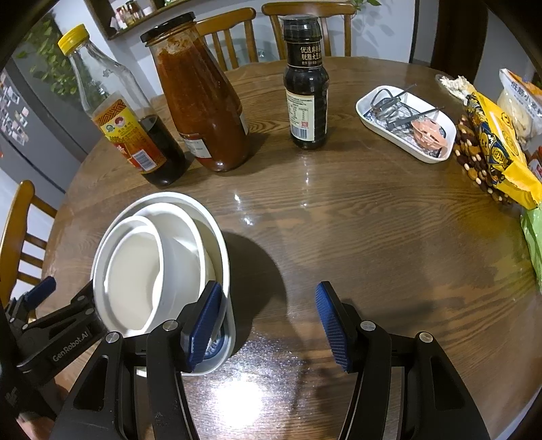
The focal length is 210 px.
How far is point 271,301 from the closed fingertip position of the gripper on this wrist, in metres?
0.051

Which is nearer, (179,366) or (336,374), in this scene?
(179,366)

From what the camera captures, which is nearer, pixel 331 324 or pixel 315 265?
pixel 331 324

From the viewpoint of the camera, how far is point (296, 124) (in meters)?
0.203

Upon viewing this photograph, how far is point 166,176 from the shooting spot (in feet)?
0.775

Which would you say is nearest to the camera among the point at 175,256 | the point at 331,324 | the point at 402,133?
the point at 331,324

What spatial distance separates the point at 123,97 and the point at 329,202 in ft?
0.768

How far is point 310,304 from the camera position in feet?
0.548

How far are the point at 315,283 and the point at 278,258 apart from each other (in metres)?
0.041

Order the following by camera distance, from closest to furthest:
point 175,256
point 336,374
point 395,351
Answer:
point 395,351 < point 175,256 < point 336,374

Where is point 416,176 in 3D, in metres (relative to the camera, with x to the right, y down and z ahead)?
(0.174, -0.065, 0.197)

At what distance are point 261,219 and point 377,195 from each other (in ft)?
0.410

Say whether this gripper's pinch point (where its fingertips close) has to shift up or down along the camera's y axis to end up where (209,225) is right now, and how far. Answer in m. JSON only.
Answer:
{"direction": "up", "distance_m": 0.040}

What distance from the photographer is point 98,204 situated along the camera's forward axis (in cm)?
27.8

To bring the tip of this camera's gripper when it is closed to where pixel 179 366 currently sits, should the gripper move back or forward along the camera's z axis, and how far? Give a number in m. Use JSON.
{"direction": "back", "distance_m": 0.068}

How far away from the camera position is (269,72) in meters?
0.346

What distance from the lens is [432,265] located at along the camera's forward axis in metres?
0.157

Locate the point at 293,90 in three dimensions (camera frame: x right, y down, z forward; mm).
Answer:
(23, -133, 164)

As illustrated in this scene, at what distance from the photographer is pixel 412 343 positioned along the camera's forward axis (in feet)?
0.200

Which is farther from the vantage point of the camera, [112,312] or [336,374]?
[336,374]

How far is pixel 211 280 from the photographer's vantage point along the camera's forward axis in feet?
0.360

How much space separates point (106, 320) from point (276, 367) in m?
0.141

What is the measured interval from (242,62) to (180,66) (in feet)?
3.380

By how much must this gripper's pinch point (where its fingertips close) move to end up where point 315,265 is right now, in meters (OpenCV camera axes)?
(0.040, -0.006, 0.051)

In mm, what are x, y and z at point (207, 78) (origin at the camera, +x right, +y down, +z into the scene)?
(-53, -133, 140)

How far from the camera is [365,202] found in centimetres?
19.6
